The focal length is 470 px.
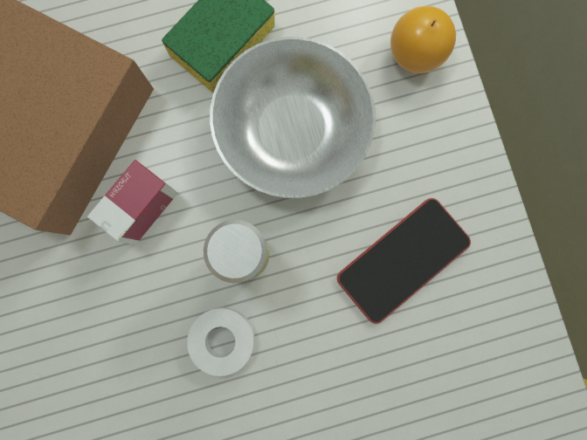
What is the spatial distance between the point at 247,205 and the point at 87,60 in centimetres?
21.8

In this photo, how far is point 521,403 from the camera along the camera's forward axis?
51.5cm

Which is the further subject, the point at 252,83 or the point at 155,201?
the point at 252,83

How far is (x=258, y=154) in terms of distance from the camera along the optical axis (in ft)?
1.73

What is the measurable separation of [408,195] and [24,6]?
17.50 inches

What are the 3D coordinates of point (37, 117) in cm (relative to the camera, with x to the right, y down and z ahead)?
(-24.9, -10.0, 45.1)

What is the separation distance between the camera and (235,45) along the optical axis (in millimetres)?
506

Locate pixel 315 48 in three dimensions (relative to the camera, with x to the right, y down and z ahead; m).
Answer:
(0.024, -0.185, 0.507)

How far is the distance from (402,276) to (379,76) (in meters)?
0.23

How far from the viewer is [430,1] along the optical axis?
0.56 m

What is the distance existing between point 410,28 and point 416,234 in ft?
0.71

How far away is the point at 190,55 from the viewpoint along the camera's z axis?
504 millimetres

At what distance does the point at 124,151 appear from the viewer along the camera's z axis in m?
0.53

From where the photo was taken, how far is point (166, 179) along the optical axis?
527 mm

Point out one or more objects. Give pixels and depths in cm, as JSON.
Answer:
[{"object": "bowl", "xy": [293, 117], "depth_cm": 53.5}, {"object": "box", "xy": [132, 204], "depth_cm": 46.2}, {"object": "sponge", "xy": [217, 36], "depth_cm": 50.7}]

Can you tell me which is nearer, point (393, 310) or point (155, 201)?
point (155, 201)

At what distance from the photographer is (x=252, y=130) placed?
0.53m
